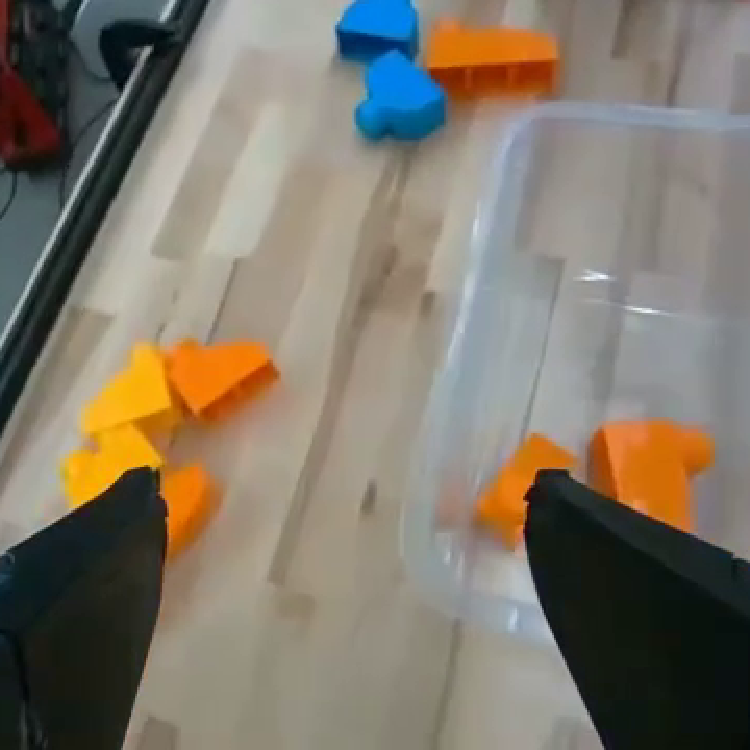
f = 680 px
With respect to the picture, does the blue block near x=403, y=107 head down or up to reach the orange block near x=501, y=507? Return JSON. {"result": "down"}
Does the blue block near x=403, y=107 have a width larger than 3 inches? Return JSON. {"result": false}
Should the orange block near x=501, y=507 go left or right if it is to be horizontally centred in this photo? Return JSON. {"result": "left"}
